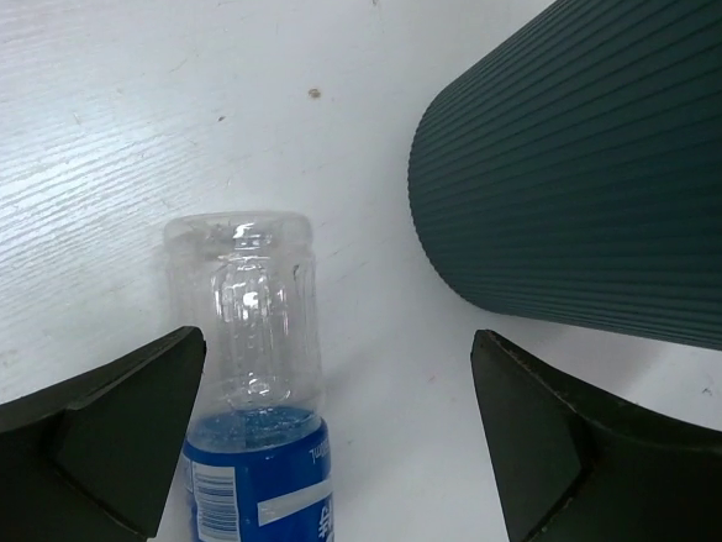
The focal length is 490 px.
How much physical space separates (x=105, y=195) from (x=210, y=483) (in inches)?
5.25

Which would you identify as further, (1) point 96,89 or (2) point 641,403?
(2) point 641,403

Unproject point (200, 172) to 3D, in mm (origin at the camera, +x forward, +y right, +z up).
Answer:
(236, -78, 48)

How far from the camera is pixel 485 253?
0.243 metres

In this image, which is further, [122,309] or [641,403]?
[641,403]

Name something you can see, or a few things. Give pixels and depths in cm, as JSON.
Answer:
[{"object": "ribbed teal bin", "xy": [595, 169], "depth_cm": 17.0}, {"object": "bottle", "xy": [257, 468], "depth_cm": 18.3}]

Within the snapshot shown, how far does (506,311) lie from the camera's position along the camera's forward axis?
287mm

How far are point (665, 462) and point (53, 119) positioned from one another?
0.800ft

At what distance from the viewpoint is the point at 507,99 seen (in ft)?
0.697

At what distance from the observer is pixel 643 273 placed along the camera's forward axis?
169 millimetres

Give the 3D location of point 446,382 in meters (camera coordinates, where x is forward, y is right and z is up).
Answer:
(0.301, 0.053, -0.069)

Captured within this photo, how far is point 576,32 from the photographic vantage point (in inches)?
7.01

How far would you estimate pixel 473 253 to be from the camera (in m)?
0.253

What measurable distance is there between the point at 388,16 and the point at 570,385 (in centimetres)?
26.1

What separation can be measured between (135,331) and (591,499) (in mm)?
202

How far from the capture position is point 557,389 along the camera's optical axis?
0.308ft

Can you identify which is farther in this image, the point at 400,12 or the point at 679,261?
the point at 400,12

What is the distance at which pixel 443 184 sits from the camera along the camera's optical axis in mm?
259
